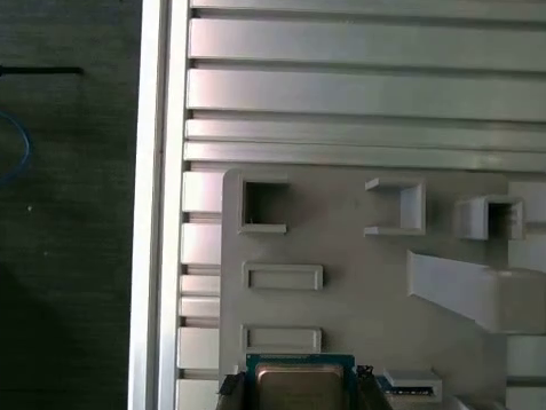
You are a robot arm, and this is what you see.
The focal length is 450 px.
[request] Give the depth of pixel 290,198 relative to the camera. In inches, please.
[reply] 13.5 inches
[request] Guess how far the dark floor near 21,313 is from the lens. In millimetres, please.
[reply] 1176 millimetres
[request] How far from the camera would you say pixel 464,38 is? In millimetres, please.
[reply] 355 millimetres
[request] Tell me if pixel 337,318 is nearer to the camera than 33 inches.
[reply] Yes
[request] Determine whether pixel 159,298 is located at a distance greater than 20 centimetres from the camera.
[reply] Yes
